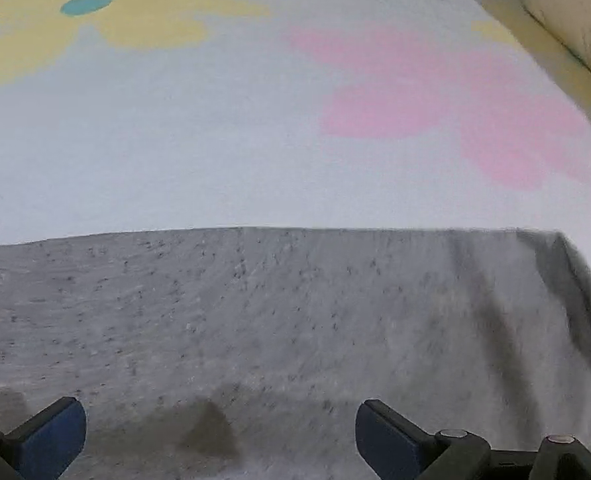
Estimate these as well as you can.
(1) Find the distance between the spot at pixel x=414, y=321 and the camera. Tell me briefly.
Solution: Somewhere near 271 mm.
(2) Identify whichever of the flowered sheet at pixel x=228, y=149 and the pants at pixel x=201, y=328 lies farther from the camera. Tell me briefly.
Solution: The flowered sheet, I'd say.
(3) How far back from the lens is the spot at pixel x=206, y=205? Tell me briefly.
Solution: 305 mm, roughly.
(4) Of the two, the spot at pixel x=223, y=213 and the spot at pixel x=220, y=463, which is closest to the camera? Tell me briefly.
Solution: Going with the spot at pixel x=220, y=463.
